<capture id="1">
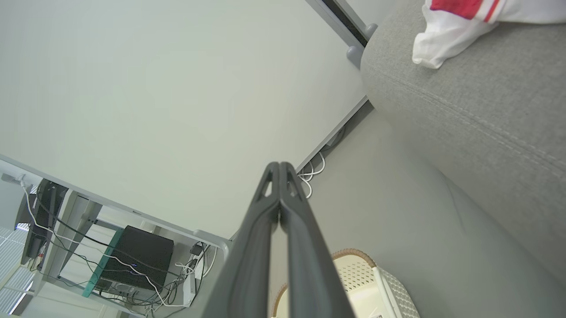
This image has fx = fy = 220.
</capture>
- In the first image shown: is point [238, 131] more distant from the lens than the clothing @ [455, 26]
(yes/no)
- Yes.
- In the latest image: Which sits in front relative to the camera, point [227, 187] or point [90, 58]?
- It's point [90, 58].
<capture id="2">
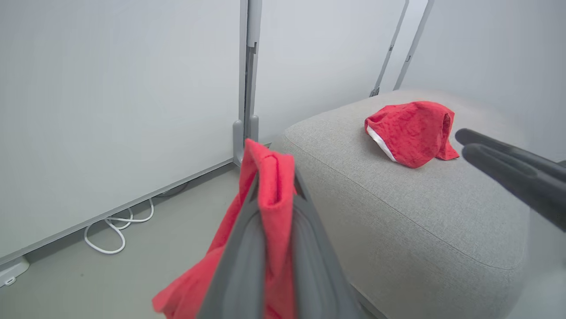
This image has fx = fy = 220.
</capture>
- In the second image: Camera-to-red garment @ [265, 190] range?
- 7.4 centimetres, roughly.
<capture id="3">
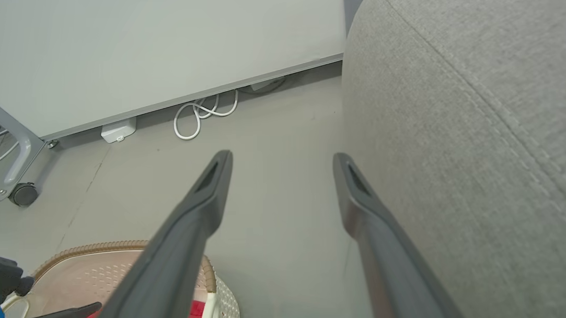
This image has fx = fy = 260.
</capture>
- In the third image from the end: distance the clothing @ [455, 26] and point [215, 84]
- About 59.2 centimetres, straight-line.
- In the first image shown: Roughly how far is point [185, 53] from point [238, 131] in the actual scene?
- approx 28.0 centimetres
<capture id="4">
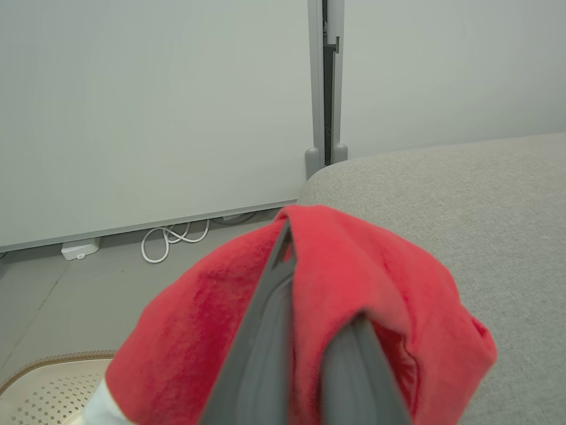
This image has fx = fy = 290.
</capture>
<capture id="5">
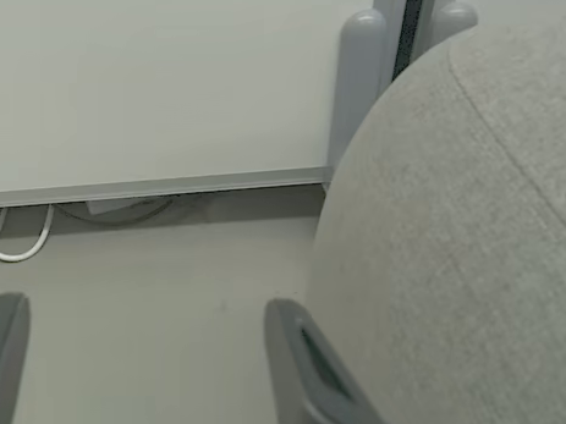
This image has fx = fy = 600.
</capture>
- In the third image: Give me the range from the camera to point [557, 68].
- 11.0 centimetres or so.
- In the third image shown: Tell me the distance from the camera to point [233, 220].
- 50.9 centimetres from the camera.
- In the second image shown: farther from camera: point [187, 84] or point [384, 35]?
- Point [384, 35] is deeper.
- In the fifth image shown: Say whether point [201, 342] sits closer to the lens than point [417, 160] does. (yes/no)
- No.
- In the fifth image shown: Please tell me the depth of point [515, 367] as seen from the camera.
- Maybe 16.9 centimetres.
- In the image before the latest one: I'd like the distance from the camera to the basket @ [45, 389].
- Looks like 47.8 centimetres.
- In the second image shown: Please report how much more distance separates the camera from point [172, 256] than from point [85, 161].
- Estimated 9.8 centimetres.
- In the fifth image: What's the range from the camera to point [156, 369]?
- I'd say 54.1 centimetres.
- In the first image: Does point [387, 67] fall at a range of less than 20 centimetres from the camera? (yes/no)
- No.
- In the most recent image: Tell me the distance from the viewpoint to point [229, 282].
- About 64.4 centimetres from the camera.
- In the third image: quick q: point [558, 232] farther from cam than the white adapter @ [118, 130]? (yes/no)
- No.
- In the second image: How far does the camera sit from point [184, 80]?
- About 58.9 centimetres from the camera.
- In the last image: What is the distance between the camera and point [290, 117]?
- It's roughly 63.8 centimetres from the lens.
